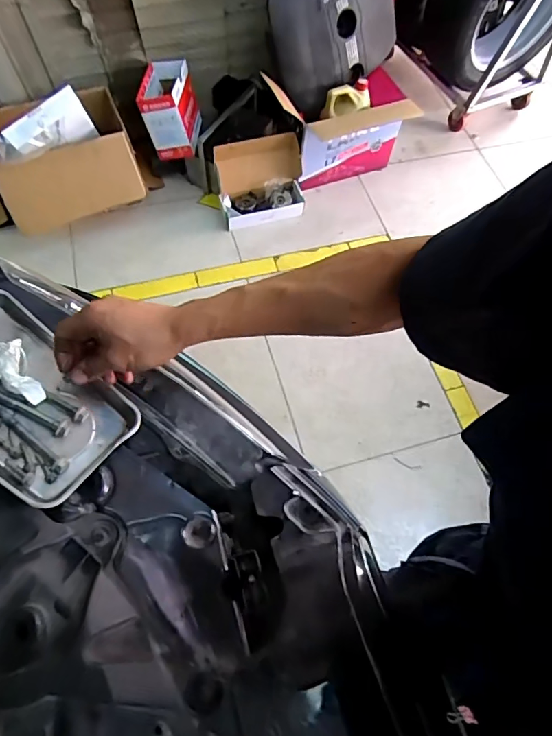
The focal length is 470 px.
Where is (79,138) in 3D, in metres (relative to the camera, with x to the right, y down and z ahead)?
(-0.648, -0.762, 1.525)

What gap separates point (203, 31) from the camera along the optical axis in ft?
5.215

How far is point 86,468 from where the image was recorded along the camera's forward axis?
0.483 m

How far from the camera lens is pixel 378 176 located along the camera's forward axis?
201.9cm

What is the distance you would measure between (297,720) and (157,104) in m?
1.720

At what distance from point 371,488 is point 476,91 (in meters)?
1.926

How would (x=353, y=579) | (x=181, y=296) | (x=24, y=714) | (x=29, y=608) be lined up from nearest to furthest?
(x=24, y=714) < (x=29, y=608) < (x=353, y=579) < (x=181, y=296)

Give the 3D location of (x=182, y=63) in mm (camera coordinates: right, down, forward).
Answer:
(-321, -1048, 1581)

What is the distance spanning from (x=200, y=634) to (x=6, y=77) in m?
1.784

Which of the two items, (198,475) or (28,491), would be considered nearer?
(28,491)

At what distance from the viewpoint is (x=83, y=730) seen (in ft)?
1.267

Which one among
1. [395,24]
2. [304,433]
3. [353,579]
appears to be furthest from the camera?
[395,24]

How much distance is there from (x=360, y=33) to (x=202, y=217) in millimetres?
917

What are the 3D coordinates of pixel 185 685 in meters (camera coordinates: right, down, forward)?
(-0.082, 0.290, 0.433)

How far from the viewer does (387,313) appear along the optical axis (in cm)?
42.5

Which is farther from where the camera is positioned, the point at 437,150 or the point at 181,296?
the point at 437,150

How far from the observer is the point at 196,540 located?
1.666 feet

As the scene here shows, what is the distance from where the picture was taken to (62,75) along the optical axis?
5.196ft

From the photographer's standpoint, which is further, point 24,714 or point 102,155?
point 102,155

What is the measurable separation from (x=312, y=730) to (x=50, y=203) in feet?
5.307

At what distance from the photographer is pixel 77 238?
1.638 meters

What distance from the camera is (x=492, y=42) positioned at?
209.9 centimetres

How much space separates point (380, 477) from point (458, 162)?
154.4 centimetres
